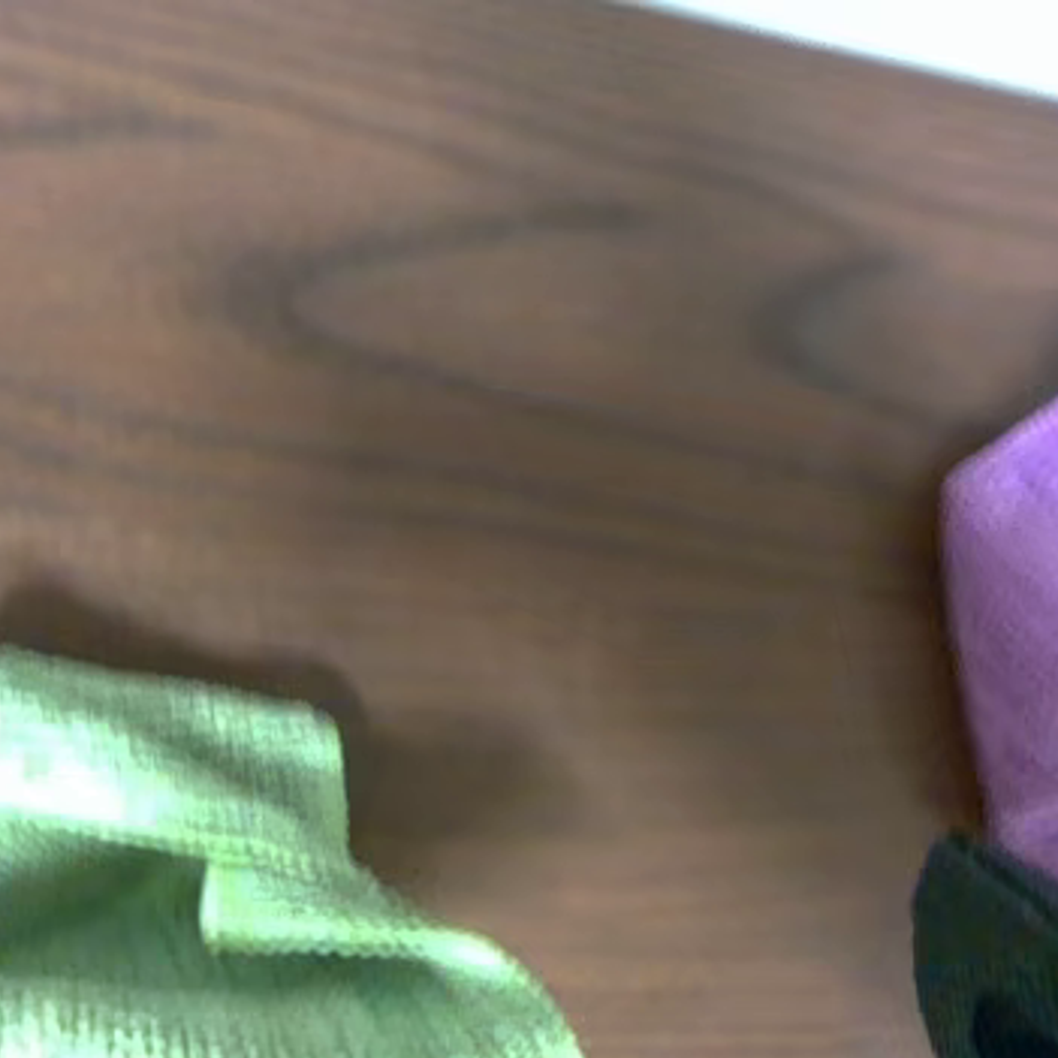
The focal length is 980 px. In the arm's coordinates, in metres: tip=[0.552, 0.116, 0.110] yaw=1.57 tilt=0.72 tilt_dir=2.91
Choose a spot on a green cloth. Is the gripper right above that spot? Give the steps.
Green cloth: pixel (55, 743)
Spot straight below the gripper: (339, 853)
Error right in the image ≈ -0.052 m
Error up in the image ≈ 0.019 m
Image right, in the arm's axes = (cos(yaw), sin(yaw)) = (cos(1.57), sin(1.57)) = (0.001, 1.000)
Image up, in the arm's axes = (-sin(yaw), cos(yaw)) = (-1.000, 0.001)
Move = error right * image right + error up * image up = -0.052 * (0.001, 1.000) + 0.019 * (-1.000, 0.001) = (-0.019, -0.052) m
Target = tip + move = (0.552, 0.116) + (-0.019, -0.052) = (0.533, 0.064) m
Length of the move = sqrt((-0.019)^2 + (-0.052)^2) = 0.055 m
Lined up (within 0.02 m)? 0.055 >= 0.02, so no
